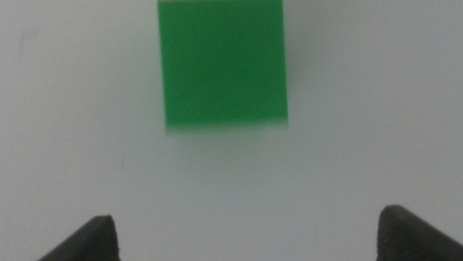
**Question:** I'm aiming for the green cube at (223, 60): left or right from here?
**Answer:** Left for the green cube at (223, 60).

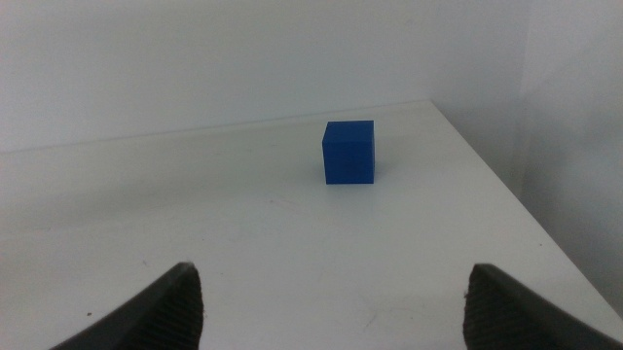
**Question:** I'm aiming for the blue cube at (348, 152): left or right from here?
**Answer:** Right for the blue cube at (348, 152).

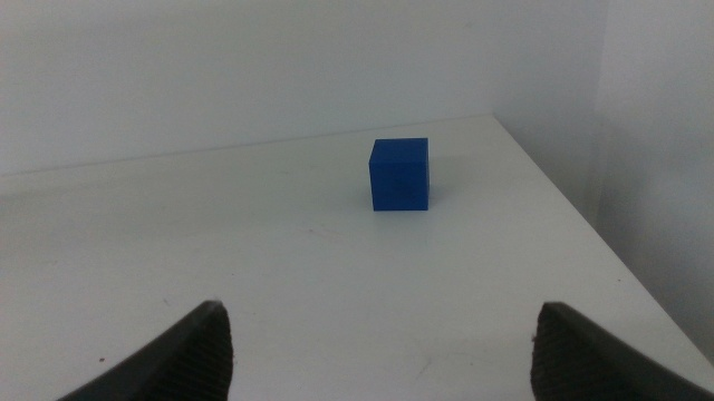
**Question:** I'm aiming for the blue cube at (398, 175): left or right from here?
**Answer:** Right for the blue cube at (398, 175).

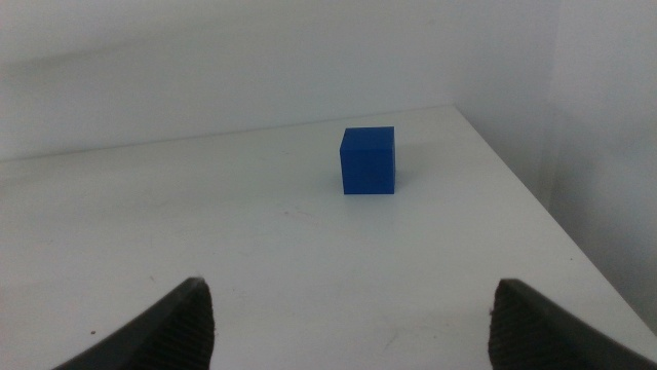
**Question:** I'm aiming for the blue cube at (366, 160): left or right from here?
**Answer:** Right for the blue cube at (366, 160).

